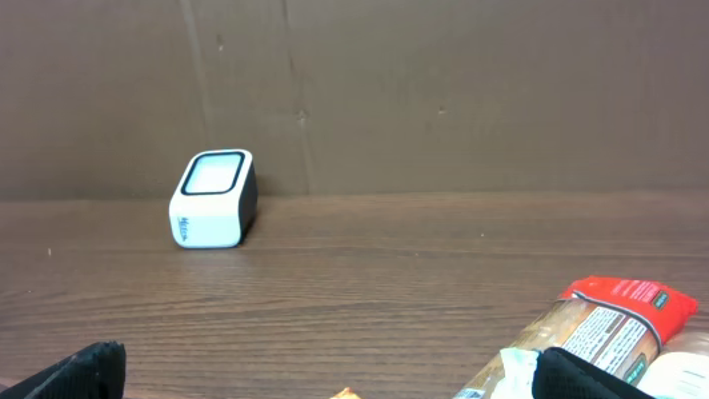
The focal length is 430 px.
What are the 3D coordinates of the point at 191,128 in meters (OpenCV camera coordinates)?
(-0.252, -0.109, 0.653)

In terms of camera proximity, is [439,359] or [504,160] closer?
[439,359]

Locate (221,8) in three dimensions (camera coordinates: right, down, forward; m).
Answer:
(-0.178, -0.256, 0.574)

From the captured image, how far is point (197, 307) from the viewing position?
0.422 m

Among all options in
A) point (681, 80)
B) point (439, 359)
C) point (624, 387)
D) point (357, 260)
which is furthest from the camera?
point (681, 80)

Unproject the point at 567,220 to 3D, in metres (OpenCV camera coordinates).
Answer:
(0.252, 0.026, 0.527)

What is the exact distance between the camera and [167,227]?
1.943ft

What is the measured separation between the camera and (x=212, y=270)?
0.483 meters

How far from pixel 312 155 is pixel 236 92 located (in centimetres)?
14.2

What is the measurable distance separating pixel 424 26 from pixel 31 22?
58.2cm

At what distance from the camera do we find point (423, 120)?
0.596 meters

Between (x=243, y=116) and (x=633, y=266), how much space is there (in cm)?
51.4

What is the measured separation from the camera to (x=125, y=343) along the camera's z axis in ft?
1.242

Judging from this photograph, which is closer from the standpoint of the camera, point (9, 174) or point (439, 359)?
point (439, 359)

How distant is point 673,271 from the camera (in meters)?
0.421

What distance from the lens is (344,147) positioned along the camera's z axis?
627 mm

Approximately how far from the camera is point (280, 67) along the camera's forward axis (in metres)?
0.594

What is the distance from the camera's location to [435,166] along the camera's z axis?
24.34 inches

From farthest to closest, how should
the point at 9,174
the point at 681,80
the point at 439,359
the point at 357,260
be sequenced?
the point at 9,174 → the point at 681,80 → the point at 357,260 → the point at 439,359

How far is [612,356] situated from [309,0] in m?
0.500

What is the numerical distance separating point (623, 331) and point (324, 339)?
22.0cm

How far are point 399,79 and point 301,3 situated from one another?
159 mm

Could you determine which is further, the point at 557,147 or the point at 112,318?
the point at 557,147
